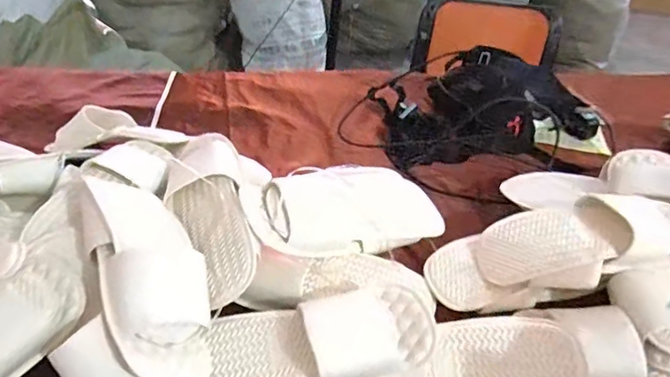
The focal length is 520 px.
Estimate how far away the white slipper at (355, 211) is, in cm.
63.4
